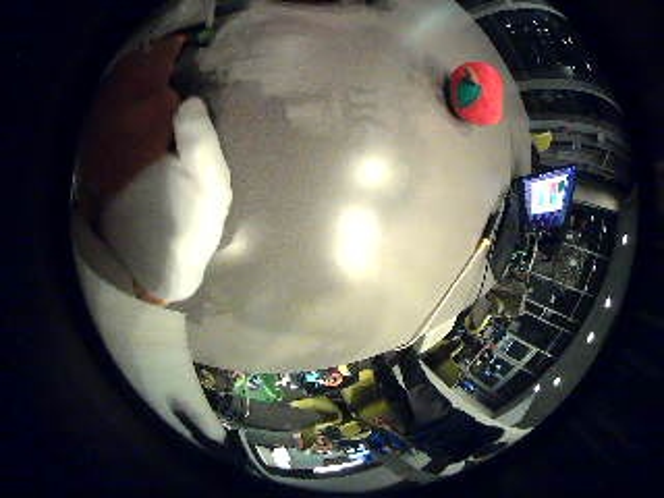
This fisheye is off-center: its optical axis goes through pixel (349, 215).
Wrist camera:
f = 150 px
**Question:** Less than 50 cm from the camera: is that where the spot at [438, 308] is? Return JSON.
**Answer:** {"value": true}

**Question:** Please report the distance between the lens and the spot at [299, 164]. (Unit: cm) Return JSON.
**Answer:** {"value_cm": 10.4}

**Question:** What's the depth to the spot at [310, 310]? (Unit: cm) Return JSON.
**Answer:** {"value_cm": 12.7}

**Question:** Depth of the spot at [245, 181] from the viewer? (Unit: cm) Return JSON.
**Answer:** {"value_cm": 9.1}

